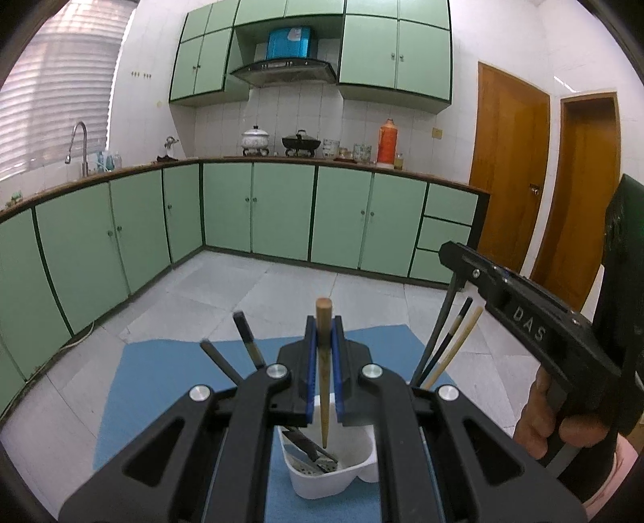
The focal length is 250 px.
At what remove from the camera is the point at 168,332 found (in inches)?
40.95

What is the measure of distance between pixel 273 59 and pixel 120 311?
194.7 centimetres

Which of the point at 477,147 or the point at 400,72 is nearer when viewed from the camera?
the point at 400,72

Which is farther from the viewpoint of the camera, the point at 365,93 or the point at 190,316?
the point at 365,93

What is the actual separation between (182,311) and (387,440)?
143.0cm

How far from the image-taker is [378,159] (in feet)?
4.97

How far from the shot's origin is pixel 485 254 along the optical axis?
6.763 feet

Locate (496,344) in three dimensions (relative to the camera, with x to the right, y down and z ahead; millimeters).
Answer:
(1035, 477, 1164)

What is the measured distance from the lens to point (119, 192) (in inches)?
37.82

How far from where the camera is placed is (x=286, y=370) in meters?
0.08

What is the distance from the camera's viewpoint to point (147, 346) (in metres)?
0.35

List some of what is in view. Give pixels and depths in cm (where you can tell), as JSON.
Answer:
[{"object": "dark metal utensil", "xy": [308, 447], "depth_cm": 16.8}, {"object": "white plastic two-compartment utensil holder", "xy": [342, 479]}, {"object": "blue mat", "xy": [133, 386], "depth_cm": 26.9}, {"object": "pale chopstick", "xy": [455, 346], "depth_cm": 20.5}, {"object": "tan wooden chopstick", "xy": [323, 362]}]

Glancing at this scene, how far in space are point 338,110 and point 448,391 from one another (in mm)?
2204

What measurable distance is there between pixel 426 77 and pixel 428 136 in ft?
2.01

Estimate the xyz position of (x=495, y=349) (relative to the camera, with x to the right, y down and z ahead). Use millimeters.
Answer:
(999, 492, 1128)

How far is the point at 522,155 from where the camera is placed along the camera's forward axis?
158.1 cm

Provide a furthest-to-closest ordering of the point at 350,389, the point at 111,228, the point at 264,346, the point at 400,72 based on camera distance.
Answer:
the point at 400,72 → the point at 111,228 → the point at 264,346 → the point at 350,389

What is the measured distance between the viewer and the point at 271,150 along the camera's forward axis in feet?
6.71
